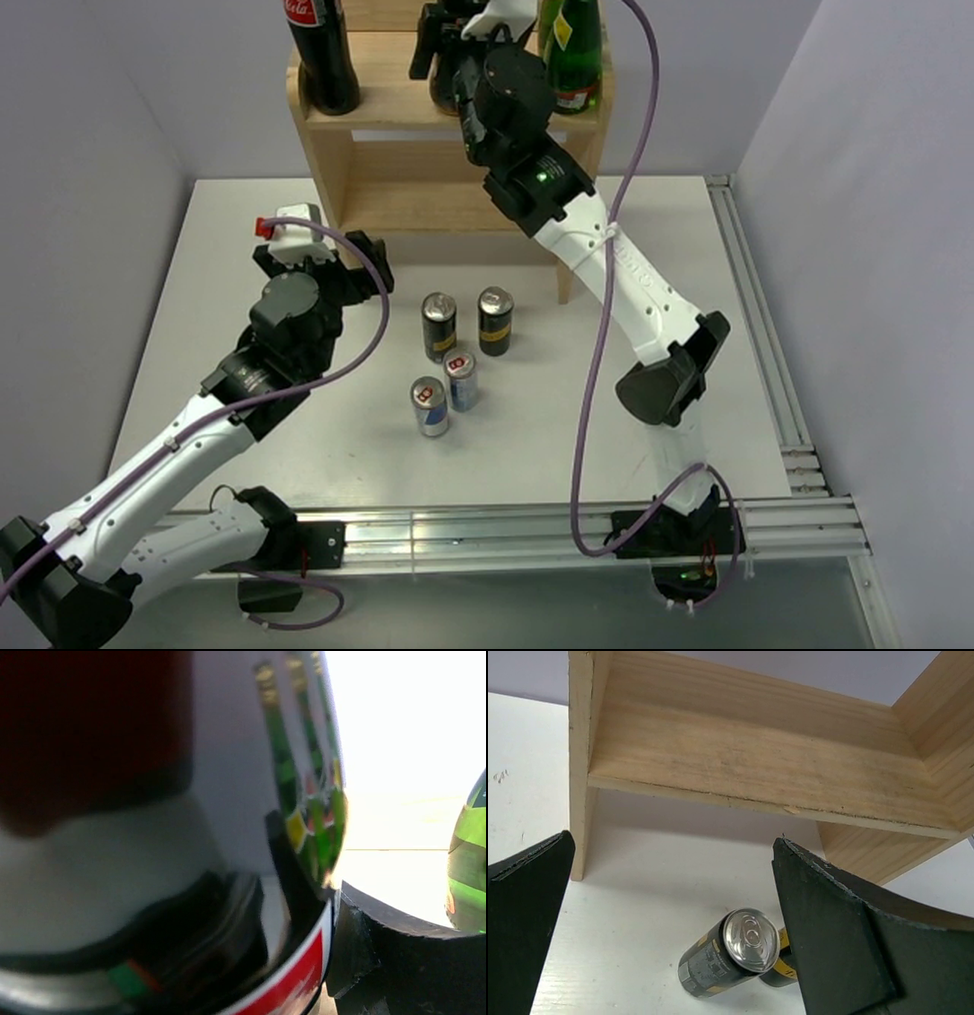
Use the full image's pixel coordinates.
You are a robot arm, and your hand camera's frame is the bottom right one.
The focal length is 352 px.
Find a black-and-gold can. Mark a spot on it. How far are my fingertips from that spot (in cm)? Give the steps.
Where the fingertips would meet: at (671, 843), depth ≈ 14.9 cm
Black-and-gold can: at (734, 954), depth ≈ 29.4 cm
Ahead = object depth - fingertip depth = 29.4 - 14.9 = 14.5 cm
Right of the fingertips ≈ 4.7 cm
Down from the fingertips ≈ 11.0 cm
Total distance = √(ahead² + right² + down²) = √(14.5² + 4.7² + 11.0²) = 18.8 cm
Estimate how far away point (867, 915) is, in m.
0.073
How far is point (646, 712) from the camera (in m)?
0.335
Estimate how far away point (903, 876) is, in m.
0.585
